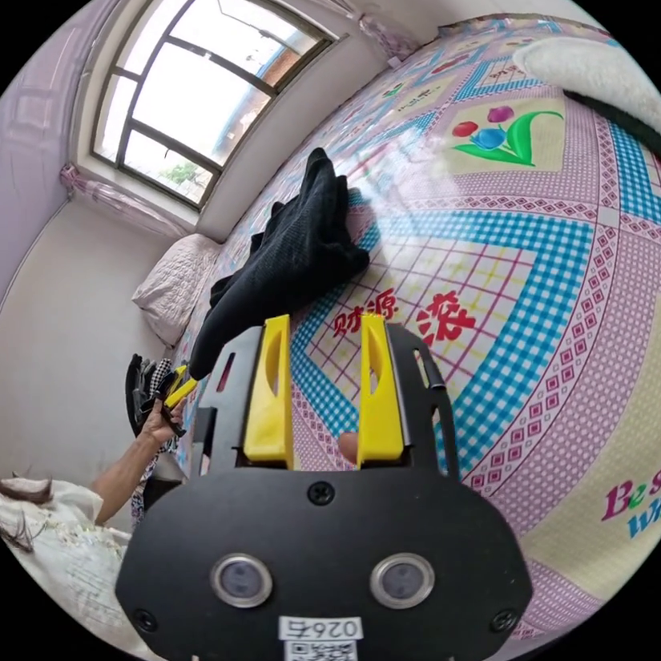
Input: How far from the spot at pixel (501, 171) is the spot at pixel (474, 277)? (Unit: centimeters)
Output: 14.9 cm.
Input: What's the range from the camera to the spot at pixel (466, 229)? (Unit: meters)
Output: 0.194 m.
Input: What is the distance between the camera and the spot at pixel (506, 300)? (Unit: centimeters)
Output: 14.6 cm.
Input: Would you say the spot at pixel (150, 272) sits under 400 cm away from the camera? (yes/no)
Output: Yes.
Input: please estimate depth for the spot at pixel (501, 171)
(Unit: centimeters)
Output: 17.4 cm.
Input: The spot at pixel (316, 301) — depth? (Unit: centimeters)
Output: 35.0 cm.
